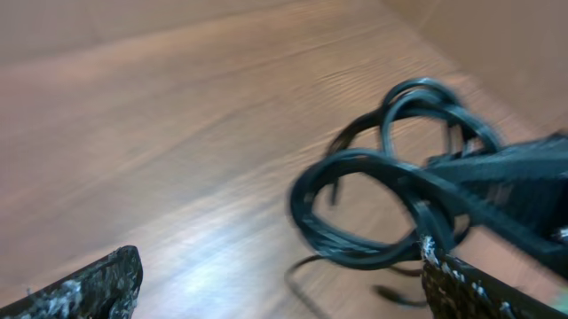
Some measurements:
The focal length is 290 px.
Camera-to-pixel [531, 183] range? 135 millimeters
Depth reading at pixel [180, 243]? 378 millimeters
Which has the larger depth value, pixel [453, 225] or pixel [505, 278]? pixel [505, 278]
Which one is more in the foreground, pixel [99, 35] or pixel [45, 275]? pixel [45, 275]
